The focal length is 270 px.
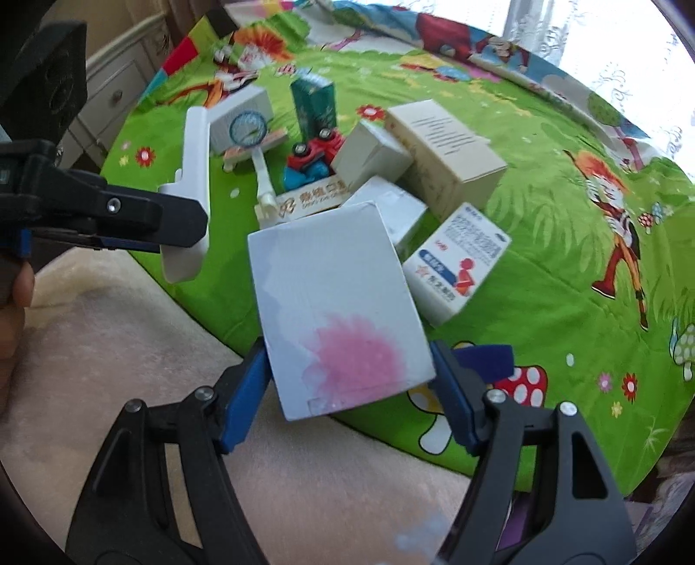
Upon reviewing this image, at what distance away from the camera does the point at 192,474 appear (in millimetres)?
41

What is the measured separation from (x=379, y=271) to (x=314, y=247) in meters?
0.031

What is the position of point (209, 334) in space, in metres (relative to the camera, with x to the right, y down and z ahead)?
(-0.103, 0.046, 0.171)

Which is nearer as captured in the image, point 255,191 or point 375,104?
point 255,191

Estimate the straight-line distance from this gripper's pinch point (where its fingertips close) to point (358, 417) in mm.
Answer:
56

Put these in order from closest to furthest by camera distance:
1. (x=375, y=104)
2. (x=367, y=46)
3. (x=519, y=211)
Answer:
(x=519, y=211) → (x=375, y=104) → (x=367, y=46)

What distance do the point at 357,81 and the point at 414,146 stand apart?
0.691 feet

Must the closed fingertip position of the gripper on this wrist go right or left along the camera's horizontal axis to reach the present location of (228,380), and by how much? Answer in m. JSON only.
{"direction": "left", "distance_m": 0.045}

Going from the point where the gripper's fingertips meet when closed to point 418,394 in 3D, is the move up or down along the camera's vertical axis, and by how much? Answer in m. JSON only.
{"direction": "down", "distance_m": 0.040}

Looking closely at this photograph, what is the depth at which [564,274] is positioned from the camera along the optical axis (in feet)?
0.582

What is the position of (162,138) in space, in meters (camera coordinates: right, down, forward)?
(-0.252, -0.177, 0.258)

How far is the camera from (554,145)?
9.87 inches

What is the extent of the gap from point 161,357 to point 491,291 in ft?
0.823

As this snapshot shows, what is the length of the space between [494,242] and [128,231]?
18.4 cm

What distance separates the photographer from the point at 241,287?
0.183 m

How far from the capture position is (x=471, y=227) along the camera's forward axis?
15.2 cm

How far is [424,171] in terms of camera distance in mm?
183

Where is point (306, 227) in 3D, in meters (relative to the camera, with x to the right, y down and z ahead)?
(-0.021, -0.020, 0.121)

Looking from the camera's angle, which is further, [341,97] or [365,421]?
[341,97]

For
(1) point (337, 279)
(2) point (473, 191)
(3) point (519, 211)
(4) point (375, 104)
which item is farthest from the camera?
(4) point (375, 104)

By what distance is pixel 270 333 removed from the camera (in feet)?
0.348

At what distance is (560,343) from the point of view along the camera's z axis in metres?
0.155

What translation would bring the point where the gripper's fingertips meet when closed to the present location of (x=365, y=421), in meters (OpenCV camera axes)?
(0.008, 0.055, 0.016)

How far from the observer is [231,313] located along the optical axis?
17.5 cm

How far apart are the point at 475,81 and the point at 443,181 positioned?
1.018 ft

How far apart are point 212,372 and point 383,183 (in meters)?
0.175

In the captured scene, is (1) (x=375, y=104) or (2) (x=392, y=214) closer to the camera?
(2) (x=392, y=214)
